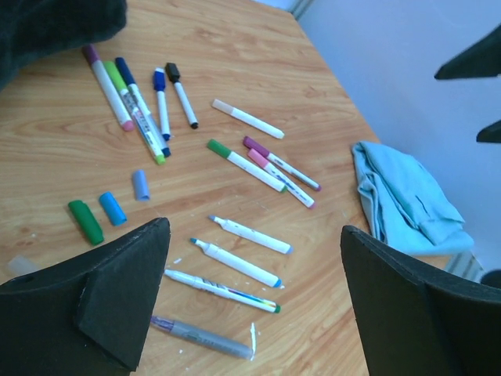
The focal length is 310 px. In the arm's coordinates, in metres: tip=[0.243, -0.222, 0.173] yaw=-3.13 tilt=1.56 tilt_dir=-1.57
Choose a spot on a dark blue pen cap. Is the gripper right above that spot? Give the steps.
Dark blue pen cap: pixel (117, 217)
Going straight down, the gripper lands at: (152, 314)
Gap right in the image ~ -0.053 m
Gap up in the image ~ 0.072 m
Image right, in the arm's axes = (cos(yaw), sin(yaw)) = (cos(-3.13), sin(-3.13)) = (-1.000, -0.012)
Image up, in the arm's axes = (-sin(yaw), cos(yaw)) = (0.012, -1.000)
Move = gap right * image right + gap up * image up = -0.053 * (-1.000, -0.012) + 0.072 * (0.012, -1.000) = (0.054, -0.071) m
Goal = tip + move = (0.243, -0.222) + (0.054, -0.071) = (0.297, -0.293) m
Length of the move = sqrt(0.054**2 + (-0.071)**2) = 0.089 m
Lined up (within 0.02 m)? 0.089 >= 0.02, so no
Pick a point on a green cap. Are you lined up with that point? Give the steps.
Green cap: pixel (218, 148)
Going straight down, the gripper lands at: (152, 314)
Gap right in the image ~ 0.030 m
Gap up in the image ~ 0.208 m
Image right, in the arm's axes = (cos(yaw), sin(yaw)) = (cos(-3.13), sin(-3.13)) = (-1.000, -0.012)
Image up, in the arm's axes = (-sin(yaw), cos(yaw)) = (0.012, -1.000)
Move = gap right * image right + gap up * image up = 0.030 * (-1.000, -0.012) + 0.208 * (0.012, -1.000) = (-0.028, -0.208) m
Goal = tip + move = (0.243, -0.222) + (-0.028, -0.208) = (0.215, -0.430) m
Length of the move = sqrt((-0.028)**2 + (-0.208)**2) = 0.210 m
Lined up (within 0.02 m)? 0.210 >= 0.02, so no
